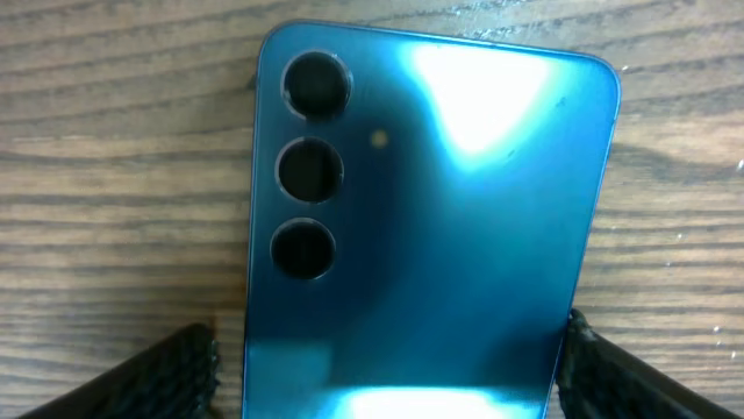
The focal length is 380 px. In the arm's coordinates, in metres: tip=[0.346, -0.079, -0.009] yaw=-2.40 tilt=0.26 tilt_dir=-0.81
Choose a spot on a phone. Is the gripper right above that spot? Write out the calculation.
Phone: pixel (433, 137)
Where the gripper would land: (369, 344)
Error right in the image: about 0.013 m
Error up in the image: about 0.051 m
Image right, in the arm's axes = (cos(yaw), sin(yaw)) = (cos(-2.40), sin(-2.40)) = (-0.737, -0.675)
Image up, in the arm's axes = (-sin(yaw), cos(yaw)) = (0.675, -0.737)
Move = error right * image right + error up * image up = 0.013 * (-0.737, -0.675) + 0.051 * (0.675, -0.737) = (0.025, -0.046) m
Goal = tip + move = (0.346, -0.079) + (0.025, -0.046) = (0.371, -0.125) m
Length of the move = sqrt(0.025^2 + (-0.046)^2) = 0.052 m
Lined up (within 0.02 m)? 0.052 >= 0.02, so no
